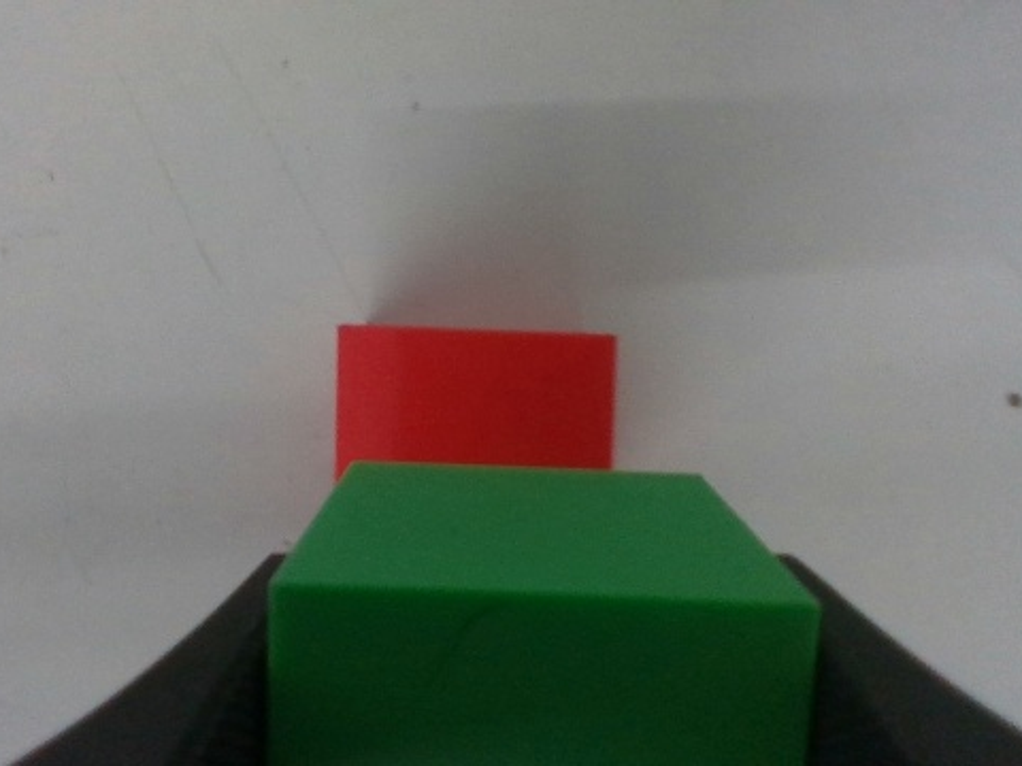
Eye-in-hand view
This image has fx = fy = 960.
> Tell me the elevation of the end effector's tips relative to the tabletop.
Around 10.2 centimeters
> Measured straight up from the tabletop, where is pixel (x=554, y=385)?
Around 4.0 centimeters
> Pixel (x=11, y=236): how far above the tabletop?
Around 0.0 centimeters
